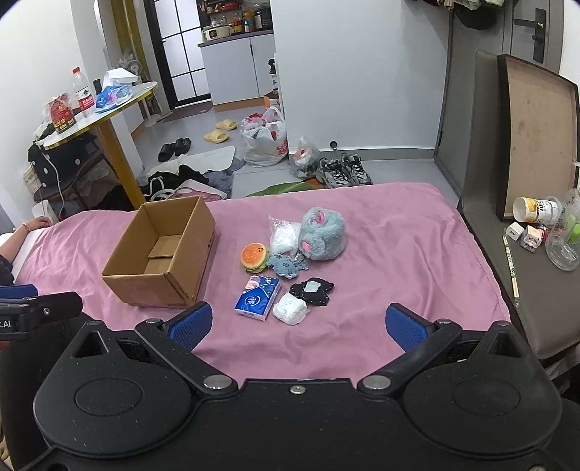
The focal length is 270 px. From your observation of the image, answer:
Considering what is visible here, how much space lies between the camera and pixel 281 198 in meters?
0.608

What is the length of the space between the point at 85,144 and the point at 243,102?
1.633m

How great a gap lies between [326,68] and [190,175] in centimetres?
95.4

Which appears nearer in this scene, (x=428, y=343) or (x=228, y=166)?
(x=428, y=343)

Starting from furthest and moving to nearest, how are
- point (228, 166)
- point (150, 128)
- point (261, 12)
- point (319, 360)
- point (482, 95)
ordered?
point (150, 128)
point (261, 12)
point (228, 166)
point (482, 95)
point (319, 360)

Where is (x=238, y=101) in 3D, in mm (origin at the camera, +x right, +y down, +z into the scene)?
(-591, -1367, 2373)

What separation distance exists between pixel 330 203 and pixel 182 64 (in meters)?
3.018

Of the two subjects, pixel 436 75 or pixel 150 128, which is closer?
pixel 436 75

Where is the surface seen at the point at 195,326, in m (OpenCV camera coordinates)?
(-0.046, 0.039, 0.110)

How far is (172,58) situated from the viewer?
233.3 centimetres

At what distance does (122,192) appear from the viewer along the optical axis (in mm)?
1268

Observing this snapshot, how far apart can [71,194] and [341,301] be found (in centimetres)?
148.7

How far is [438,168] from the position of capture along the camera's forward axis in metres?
1.443

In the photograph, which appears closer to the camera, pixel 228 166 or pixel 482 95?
pixel 482 95

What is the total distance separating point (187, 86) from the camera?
8.585 ft

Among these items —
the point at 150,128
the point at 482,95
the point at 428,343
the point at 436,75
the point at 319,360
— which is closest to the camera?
the point at 428,343

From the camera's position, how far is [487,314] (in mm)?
337

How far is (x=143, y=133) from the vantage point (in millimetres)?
2414

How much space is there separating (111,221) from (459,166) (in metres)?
1.556

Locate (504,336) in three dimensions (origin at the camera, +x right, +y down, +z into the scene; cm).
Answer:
(6.9, 3.3, 6.7)

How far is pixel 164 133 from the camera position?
89.62 inches

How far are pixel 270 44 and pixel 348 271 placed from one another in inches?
93.75

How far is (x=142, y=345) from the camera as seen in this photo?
72 millimetres
